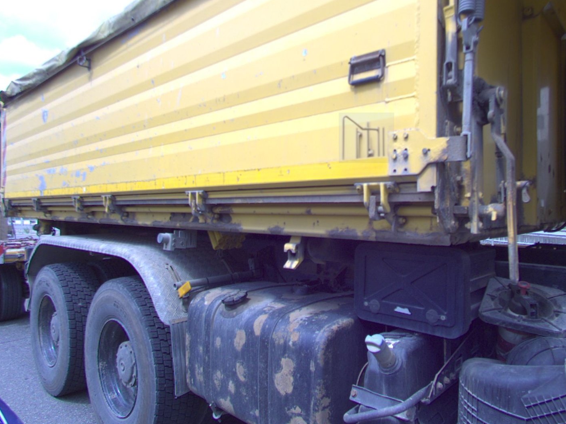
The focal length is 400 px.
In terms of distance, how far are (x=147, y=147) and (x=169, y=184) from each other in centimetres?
35

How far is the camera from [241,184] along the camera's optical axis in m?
1.62

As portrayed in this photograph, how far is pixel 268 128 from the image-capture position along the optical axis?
185 cm

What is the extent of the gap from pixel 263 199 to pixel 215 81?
0.50 meters

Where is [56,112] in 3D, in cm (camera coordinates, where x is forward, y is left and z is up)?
(305, 164, 71)

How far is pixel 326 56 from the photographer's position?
4.38 ft

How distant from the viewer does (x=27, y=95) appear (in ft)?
11.8

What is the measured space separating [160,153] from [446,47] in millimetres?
1234

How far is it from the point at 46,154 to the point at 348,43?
2.79 m

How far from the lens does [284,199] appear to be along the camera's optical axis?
1750mm

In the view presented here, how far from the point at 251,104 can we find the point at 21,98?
2.89 metres

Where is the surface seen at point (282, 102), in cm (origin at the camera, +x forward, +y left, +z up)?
(183, 0, 49)

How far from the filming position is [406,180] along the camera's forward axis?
1.20 metres

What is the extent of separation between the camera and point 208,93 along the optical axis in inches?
63.1

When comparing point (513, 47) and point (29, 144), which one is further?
point (29, 144)

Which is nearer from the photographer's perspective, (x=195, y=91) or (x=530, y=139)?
(x=530, y=139)

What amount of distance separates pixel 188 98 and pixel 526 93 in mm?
1232

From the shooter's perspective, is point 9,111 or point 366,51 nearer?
point 366,51

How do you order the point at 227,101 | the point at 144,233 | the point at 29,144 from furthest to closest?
the point at 29,144 > the point at 144,233 > the point at 227,101

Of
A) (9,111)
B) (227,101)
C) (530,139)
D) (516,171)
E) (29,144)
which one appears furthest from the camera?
(9,111)

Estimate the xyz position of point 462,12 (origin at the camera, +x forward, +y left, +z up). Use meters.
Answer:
(0.98, -0.45, 0.49)

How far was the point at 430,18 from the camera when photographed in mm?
1065

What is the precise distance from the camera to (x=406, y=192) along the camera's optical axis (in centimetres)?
118
